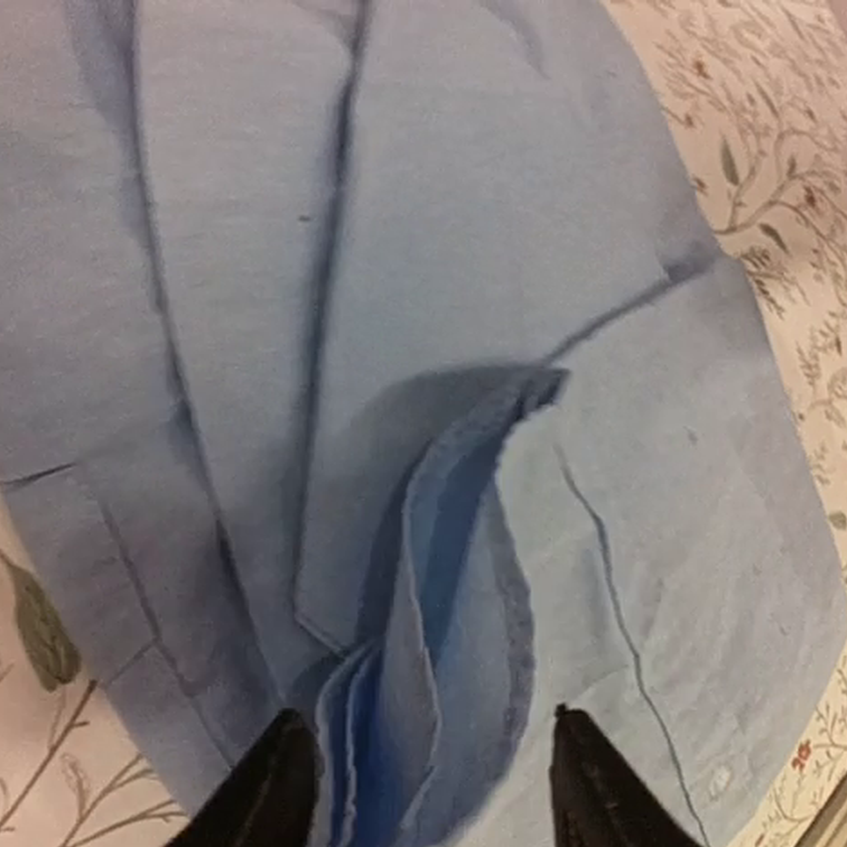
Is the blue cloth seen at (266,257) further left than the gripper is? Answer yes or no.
yes

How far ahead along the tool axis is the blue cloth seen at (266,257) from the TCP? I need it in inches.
3.4

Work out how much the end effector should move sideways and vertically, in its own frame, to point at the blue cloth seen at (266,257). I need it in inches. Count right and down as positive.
-1.6, -2.4

